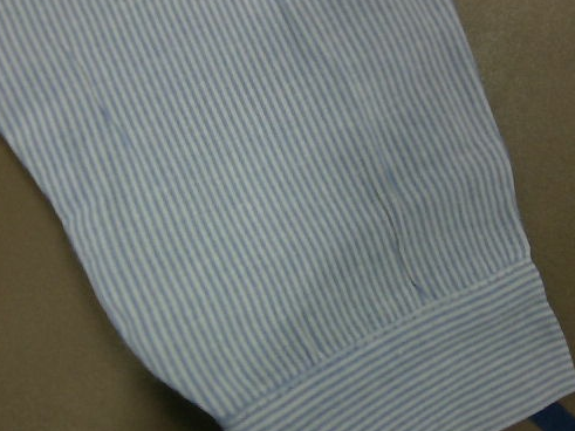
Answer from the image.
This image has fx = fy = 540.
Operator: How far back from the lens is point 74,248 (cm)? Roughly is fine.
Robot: about 15cm
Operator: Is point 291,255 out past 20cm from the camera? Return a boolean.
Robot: false
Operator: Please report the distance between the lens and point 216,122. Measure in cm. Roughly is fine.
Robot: about 16cm
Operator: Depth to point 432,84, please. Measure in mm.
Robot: about 169mm
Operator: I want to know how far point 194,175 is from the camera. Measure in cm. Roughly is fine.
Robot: about 16cm
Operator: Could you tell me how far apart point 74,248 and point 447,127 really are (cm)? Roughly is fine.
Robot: about 12cm
